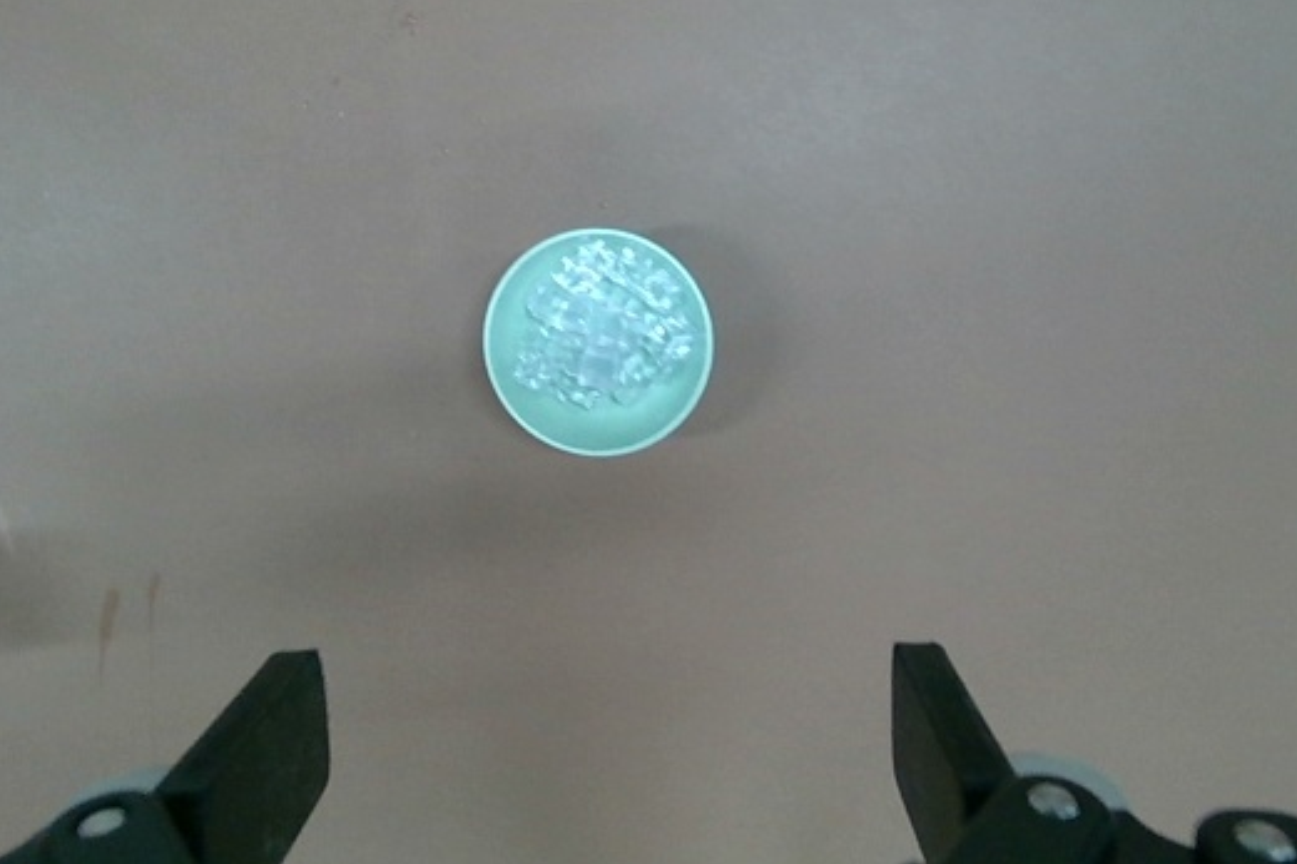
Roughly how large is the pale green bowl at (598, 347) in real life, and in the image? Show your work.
Physical size ≈ 13.6 cm
Opposite edges: (481, 343), (713, 343)
Apparent size = 713 − 481 = 232 px
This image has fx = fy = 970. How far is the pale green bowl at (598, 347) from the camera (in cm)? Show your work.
Depth = focal length × physical size / apparent size = 970 × 13.6 / 232 = 56.9 cm
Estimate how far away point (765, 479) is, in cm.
62.2
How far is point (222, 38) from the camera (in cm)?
60.4
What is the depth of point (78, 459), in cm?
63.7
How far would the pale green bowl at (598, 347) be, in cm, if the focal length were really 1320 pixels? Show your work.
Depth = focal length × physical size / apparent size = 1320 × 13.6 / 232 = 77.4 cm
